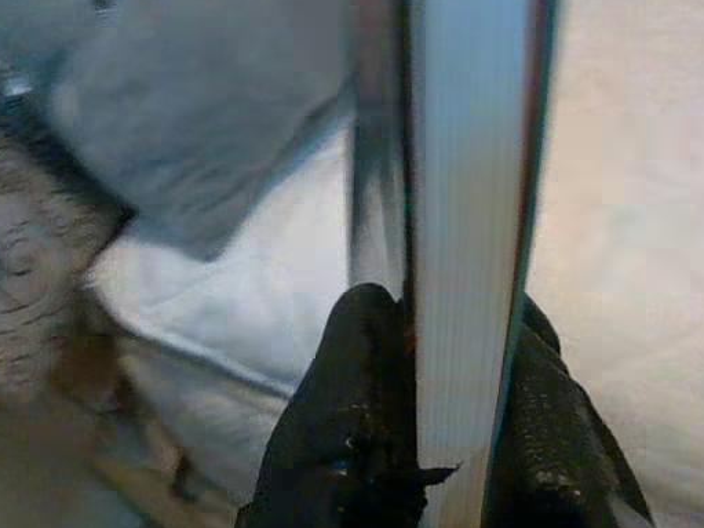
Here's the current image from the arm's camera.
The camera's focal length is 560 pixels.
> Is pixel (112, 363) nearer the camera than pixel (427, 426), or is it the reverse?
pixel (427, 426)
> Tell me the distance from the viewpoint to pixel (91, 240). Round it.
0.43 metres
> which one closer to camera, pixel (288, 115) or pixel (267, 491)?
pixel (267, 491)
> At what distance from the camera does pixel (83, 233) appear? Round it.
0.43 metres
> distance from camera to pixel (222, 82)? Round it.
0.38 metres
